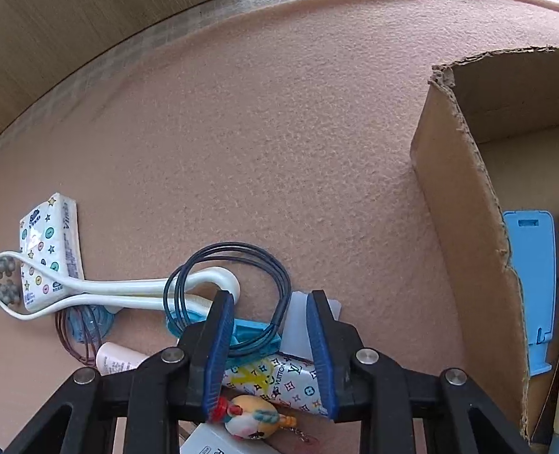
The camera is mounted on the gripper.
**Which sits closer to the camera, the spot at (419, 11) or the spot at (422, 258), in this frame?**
The spot at (422, 258).

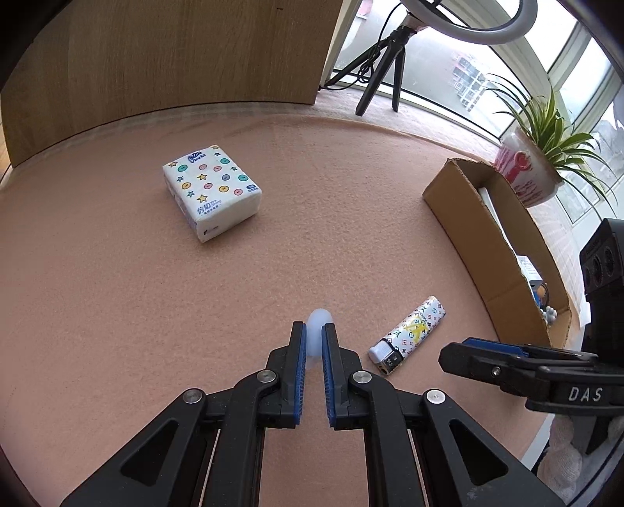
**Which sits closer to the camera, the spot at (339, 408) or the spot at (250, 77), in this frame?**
The spot at (339, 408).

